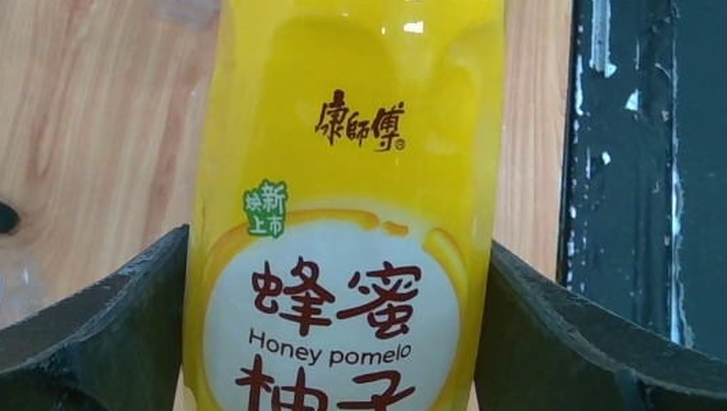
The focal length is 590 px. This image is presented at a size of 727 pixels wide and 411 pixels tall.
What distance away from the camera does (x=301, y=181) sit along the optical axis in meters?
0.089

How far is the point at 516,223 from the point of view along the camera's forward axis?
15.23 inches

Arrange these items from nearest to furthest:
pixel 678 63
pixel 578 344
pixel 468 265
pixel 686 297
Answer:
1. pixel 578 344
2. pixel 468 265
3. pixel 686 297
4. pixel 678 63

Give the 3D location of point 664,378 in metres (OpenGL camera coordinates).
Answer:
(0.032, -0.019, -0.066)

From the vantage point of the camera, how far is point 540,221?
387 millimetres

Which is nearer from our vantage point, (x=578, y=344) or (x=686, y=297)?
(x=578, y=344)

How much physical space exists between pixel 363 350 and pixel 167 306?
3.8cm

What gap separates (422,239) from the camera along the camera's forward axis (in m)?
0.096

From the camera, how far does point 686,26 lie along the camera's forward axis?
0.404 metres

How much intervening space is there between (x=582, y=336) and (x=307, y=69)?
2.15 inches

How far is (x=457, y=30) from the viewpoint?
8.6 cm

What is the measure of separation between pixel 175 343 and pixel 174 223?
29.4 centimetres

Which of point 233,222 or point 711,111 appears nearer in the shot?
point 233,222

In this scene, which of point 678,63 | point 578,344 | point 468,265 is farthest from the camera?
point 678,63

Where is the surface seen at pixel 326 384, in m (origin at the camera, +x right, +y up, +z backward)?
(-0.007, -0.030, -0.103)

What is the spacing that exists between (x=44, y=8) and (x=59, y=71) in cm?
5.6

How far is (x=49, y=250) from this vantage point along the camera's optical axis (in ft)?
1.301

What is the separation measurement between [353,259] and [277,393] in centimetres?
2.9

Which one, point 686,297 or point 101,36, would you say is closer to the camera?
point 686,297

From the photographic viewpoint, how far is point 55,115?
0.415 metres

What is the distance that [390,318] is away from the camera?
100mm

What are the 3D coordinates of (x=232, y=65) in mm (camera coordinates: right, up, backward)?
(-20, 21, -88)
